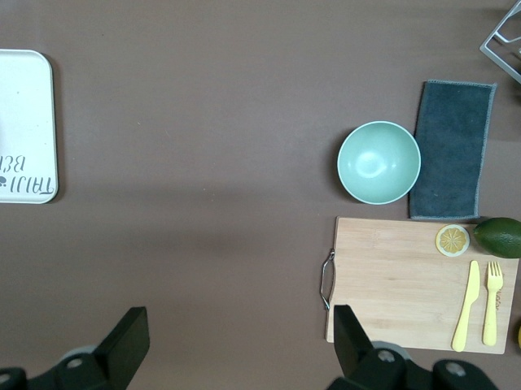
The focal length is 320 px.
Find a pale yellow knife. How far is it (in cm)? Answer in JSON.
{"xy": [473, 284], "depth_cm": 56.2}
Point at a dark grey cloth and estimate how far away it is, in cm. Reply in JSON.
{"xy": [454, 109], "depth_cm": 53.5}
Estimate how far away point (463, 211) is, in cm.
55.7
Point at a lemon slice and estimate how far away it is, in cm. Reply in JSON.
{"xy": [453, 240], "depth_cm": 55.1}
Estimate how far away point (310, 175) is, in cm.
55.6
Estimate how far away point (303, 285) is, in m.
0.578
